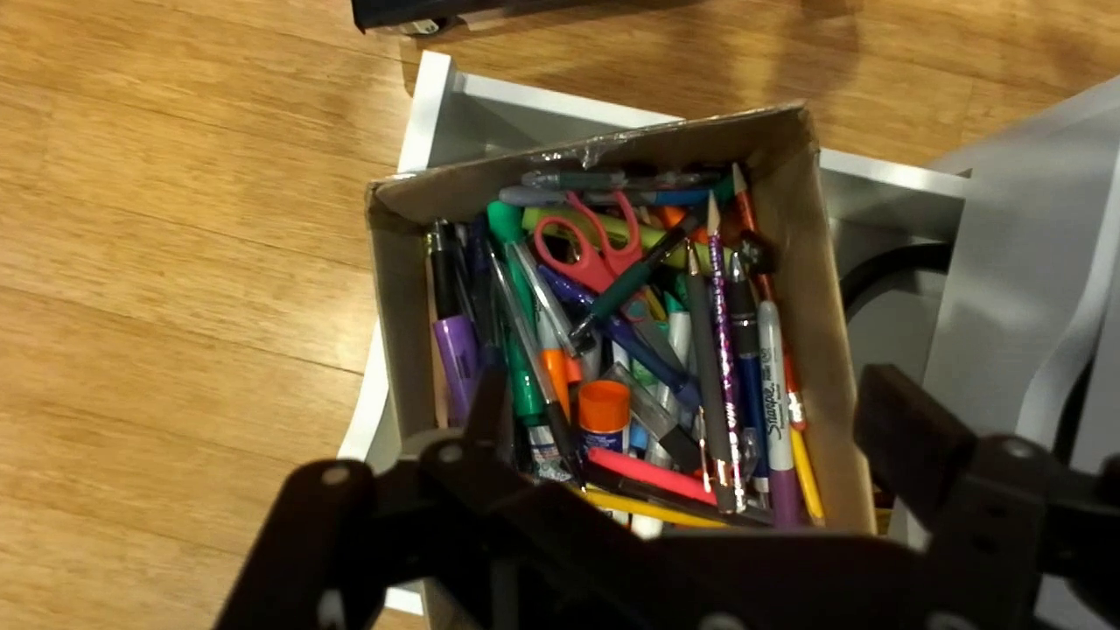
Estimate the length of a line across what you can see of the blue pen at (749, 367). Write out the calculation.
Physical size: about 13.1 cm
Edge pixels: (735, 251), (765, 499)
Size in pixels = sqrt((765 - 735)^2 + (499 - 251)^2) = 250 px
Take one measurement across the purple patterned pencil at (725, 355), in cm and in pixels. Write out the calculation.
Physical size: about 16.2 cm
Edge pixels: (710, 193), (740, 511)
Size in pixels = sqrt((740 - 710)^2 + (511 - 193)^2) = 319 px
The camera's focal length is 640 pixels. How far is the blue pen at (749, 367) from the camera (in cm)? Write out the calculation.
Depth = focal length * physical size / size in pixels = 640 * 13.1 / 250 = 33.5 cm
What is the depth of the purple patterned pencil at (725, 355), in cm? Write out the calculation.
Depth = focal length * physical size / size in pixels = 640 * 16.2 / 319 = 32.5 cm
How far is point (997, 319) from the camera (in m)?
0.30
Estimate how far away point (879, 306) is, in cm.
48.0
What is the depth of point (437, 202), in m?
0.32
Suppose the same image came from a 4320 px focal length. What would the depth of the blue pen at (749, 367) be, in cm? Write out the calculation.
Depth = focal length * physical size / size in pixels = 4320 * 13.1 / 250 = 226.4 cm
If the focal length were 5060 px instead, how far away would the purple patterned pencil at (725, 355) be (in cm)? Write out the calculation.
Depth = focal length * physical size / size in pixels = 5060 * 16.2 / 319 = 257.0 cm
